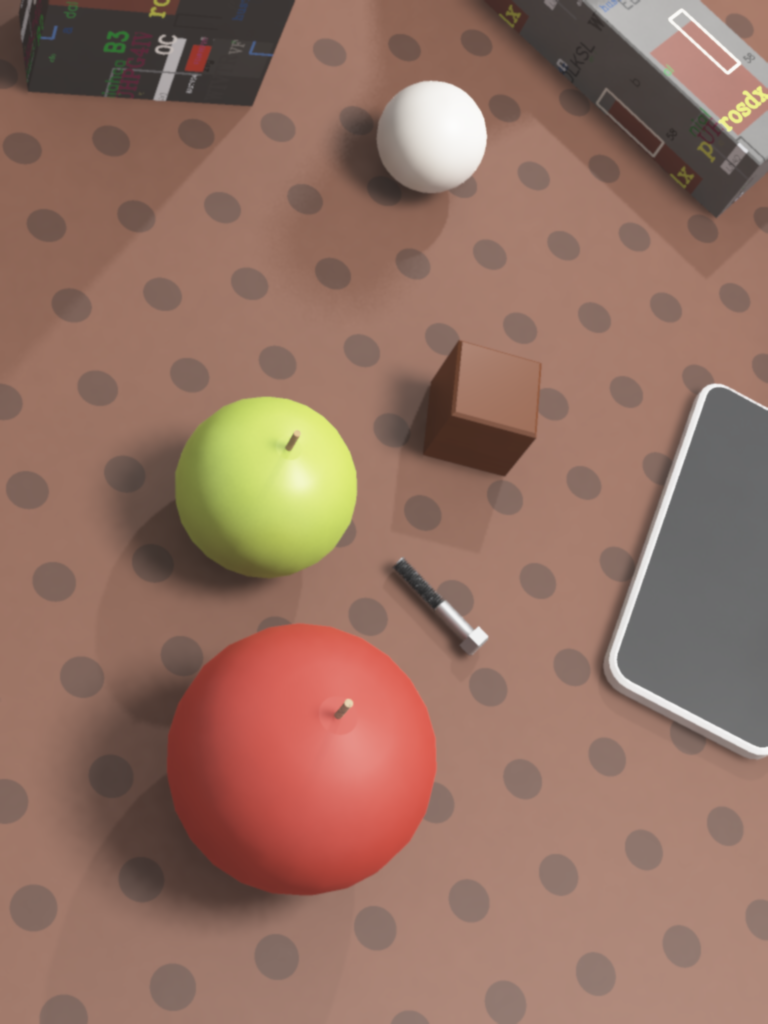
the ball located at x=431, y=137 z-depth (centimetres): 69.3
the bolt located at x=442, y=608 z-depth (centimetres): 63.7
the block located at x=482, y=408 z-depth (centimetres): 65.0
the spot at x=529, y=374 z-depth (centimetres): 66.3
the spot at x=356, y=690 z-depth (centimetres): 53.6
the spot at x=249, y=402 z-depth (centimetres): 60.2
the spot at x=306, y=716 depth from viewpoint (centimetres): 52.7
